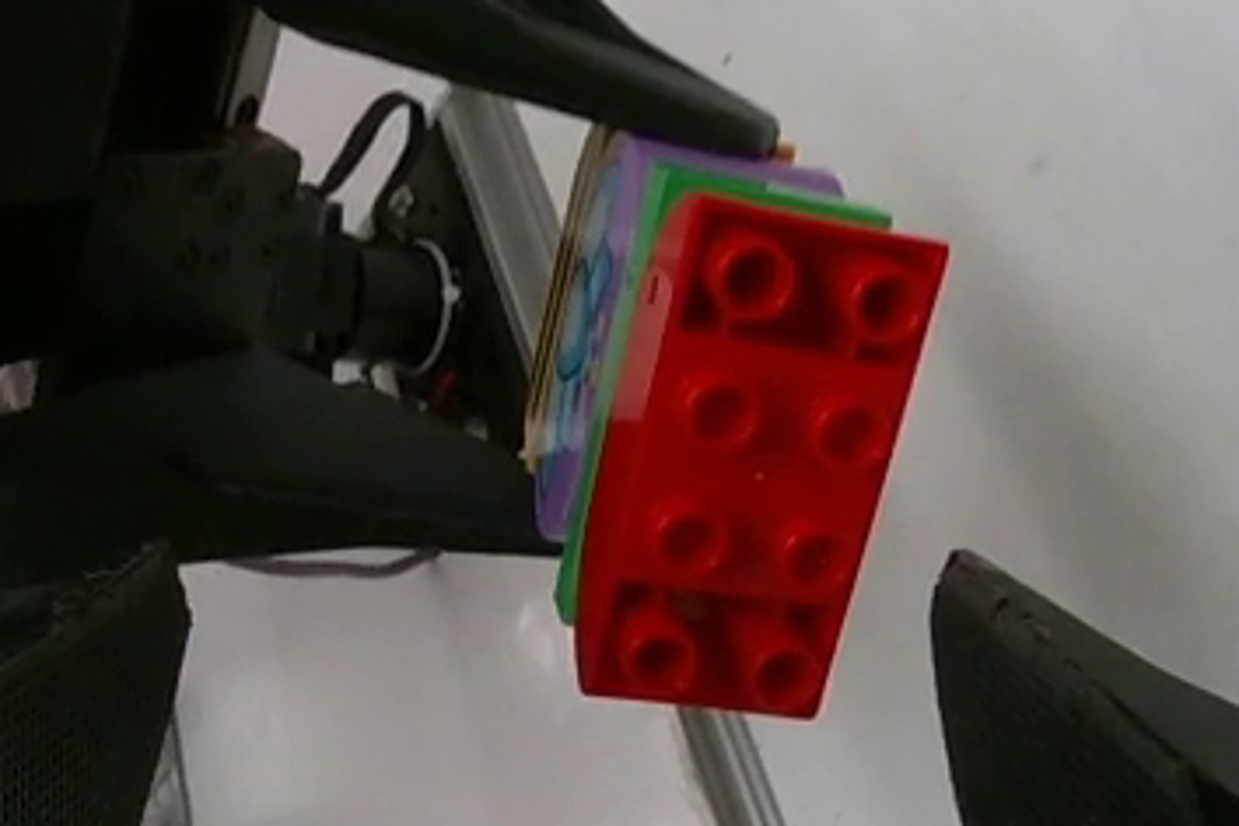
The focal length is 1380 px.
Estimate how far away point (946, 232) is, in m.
0.445
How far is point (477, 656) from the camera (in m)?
0.645
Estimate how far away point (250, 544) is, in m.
0.206
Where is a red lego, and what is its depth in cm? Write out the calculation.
Position in the image: (778, 323)
Endpoints: (688, 703), (807, 213)
Span in the image = sqrt((807 - 688)**2 + (703 - 213)**2) = 504 px
Physical span ~ 6.2 cm
Depth = focal length * physical span / span in the image = 1380 * 6.2 / 504 = 17.0 cm
